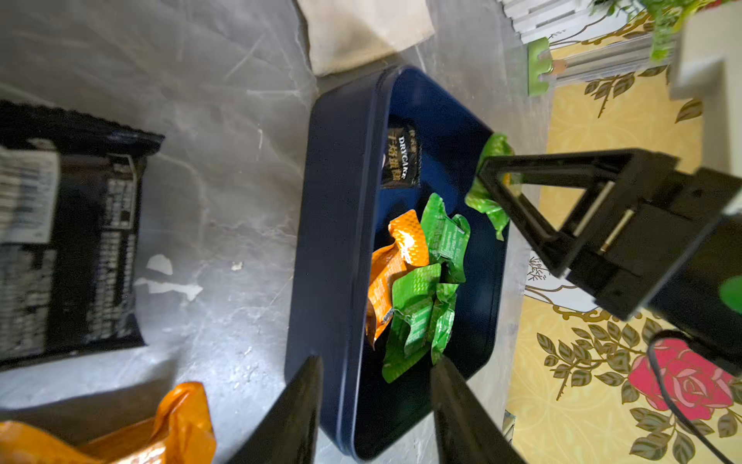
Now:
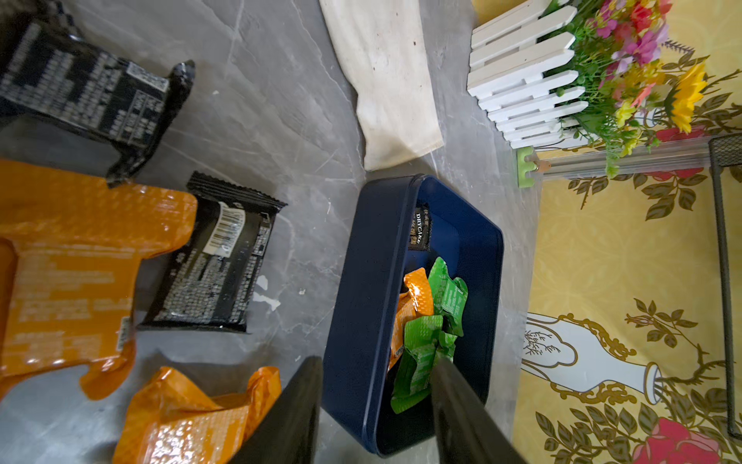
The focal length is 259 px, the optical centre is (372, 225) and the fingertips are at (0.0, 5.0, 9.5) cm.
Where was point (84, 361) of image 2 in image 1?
out of view
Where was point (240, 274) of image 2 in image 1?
[91, 265]
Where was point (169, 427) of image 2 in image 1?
out of view
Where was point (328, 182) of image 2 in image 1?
[251, 97]
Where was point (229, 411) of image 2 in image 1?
[127, 458]
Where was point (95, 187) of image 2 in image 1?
out of view
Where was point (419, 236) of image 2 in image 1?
[405, 168]
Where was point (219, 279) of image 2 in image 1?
[38, 282]
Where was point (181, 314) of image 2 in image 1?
out of view
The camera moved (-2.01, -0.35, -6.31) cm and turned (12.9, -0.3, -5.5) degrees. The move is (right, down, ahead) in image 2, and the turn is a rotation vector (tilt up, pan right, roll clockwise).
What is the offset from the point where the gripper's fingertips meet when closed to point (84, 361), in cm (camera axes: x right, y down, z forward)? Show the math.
In image 1: out of view, so can't triangulate
Estimated depth ≈ 10.3 cm
Right of the camera ≈ -11.5 cm
Down from the camera ≈ 5.1 cm
From the fingertips = (right, down, depth) − fingertips = (-11.5, 5.1, 10.3) − (0.0, 5.0, 9.5) = (-11.5, 0.1, 0.8) cm
Between the fingers? no
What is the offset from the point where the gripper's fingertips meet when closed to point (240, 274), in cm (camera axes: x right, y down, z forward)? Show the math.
In image 1: (91, 265)
Lens distortion: small
With the camera's turn undone = (91, 265) rotated by (-12.9, 0.3, 5.5) degrees = (74, 298)
Shift in x = 74 − 240 = -166 px
Pixels from centre = 74 − 372 = -298 px
Depth = (focal length × move right − pixels from centre × move ahead) / shift = (259 × (-2.01) − (-298) × (-6.31)) / (-166) = (-520.59 − 1880.38) / (-166) = -2400.97 / (-166) = 14.5 cm
Right of the camera = (x − centre x) × depth / focal length = (240 − 372) × 14.5 / 259 = -7.4 cm
Down from the camera = (y − centre y) × depth / focal length = (274 − 225) × 14.5 / 259 = 2.7 cm
From the fingertips = (right, down, depth) − fingertips = (-7.4, 2.7, 14.5) − (0.0, 5.0, 9.5) = (-7.4, -2.3, 5.0) cm
Between the fingers? no
